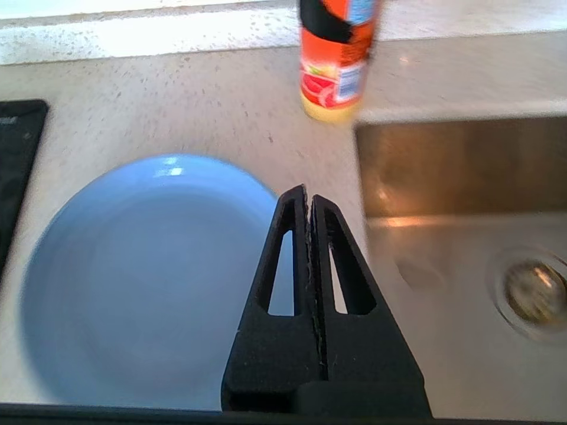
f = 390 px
Looking at the point at (81, 116) and the point at (53, 345), the camera sits closer to the point at (53, 345).
When the point at (127, 366) and the point at (225, 158) are compared by distance to the camera, the closer is the point at (127, 366).
The z-distance from the camera to the point at (383, 91) is 353mm.
From the lens, the point at (510, 28) is about 383mm away.
Measured in 3D, the distance from the point at (510, 28) to the point at (81, 116) is 428mm.
